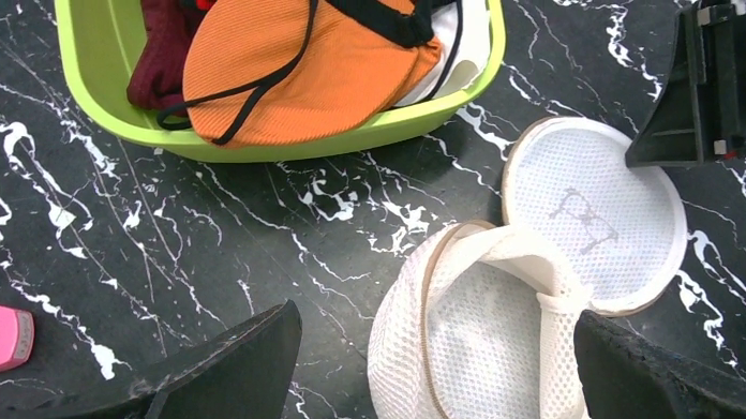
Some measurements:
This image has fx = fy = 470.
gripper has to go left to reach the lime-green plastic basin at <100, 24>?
Yes.
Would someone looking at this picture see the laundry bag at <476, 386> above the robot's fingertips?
No.
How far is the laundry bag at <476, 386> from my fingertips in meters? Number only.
0.193
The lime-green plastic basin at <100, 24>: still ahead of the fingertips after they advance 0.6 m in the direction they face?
No.
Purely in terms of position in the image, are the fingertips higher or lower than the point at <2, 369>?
Higher.
